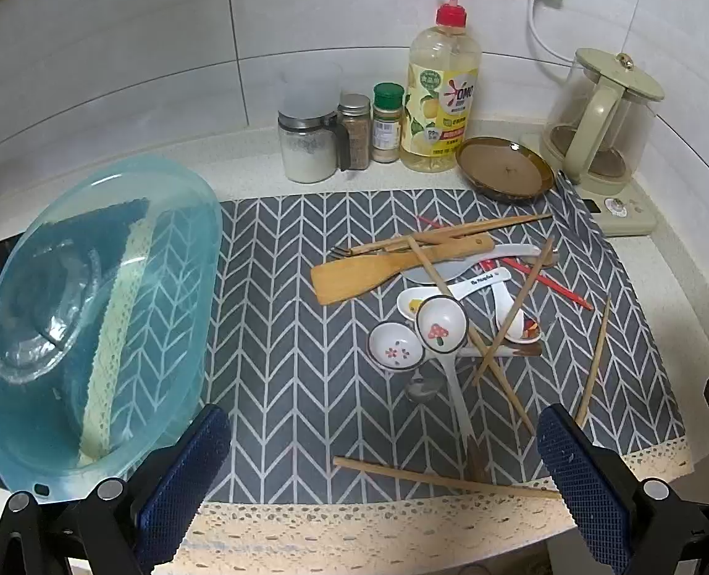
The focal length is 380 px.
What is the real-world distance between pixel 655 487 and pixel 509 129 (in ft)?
1.95

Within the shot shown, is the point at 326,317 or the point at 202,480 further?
the point at 326,317

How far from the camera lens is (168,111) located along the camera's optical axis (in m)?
0.47

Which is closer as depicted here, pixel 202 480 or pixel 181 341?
pixel 202 480

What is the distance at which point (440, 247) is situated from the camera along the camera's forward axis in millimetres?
404

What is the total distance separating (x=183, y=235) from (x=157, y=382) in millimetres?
188

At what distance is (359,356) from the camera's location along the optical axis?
1.147 feet

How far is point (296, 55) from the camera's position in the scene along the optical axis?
1.433 ft

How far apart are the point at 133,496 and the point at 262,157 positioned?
536 millimetres

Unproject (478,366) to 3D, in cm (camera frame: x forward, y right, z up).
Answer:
(34.0, 11.6, -7.5)

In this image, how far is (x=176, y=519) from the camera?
2.80 inches

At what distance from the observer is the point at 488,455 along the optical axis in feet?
0.95

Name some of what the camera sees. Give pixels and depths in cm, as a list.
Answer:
- grey mat (286, 377): 33.6 cm
- spatula (385, 272): 39.5 cm

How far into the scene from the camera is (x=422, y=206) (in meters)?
0.47

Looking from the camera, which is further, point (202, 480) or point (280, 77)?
point (280, 77)

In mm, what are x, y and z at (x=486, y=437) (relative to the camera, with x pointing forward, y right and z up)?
(300, 113, -131)

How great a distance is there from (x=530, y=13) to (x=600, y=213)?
0.982ft

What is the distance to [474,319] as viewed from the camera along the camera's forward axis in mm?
372
